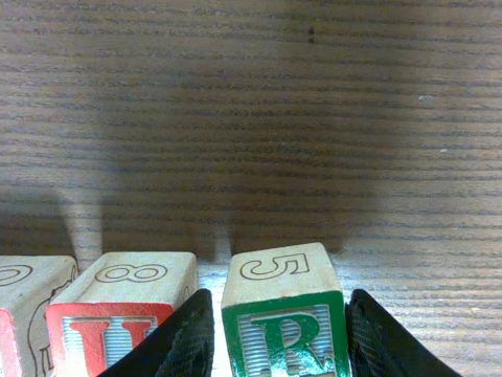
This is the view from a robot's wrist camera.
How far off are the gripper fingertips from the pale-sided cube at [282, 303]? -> 1.4 cm.
